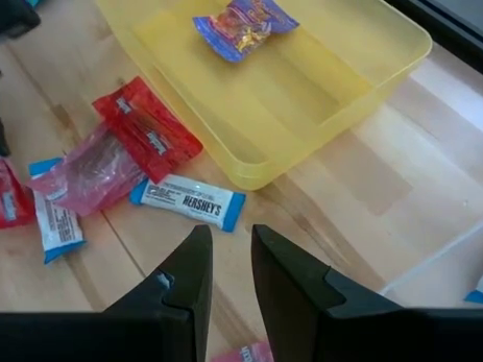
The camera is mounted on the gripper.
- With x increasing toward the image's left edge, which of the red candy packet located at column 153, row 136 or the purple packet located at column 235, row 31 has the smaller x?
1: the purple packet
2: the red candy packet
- 1
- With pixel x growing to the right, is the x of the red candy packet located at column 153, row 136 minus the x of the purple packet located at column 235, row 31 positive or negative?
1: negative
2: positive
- 1
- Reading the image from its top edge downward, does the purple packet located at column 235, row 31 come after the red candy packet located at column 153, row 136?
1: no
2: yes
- 1
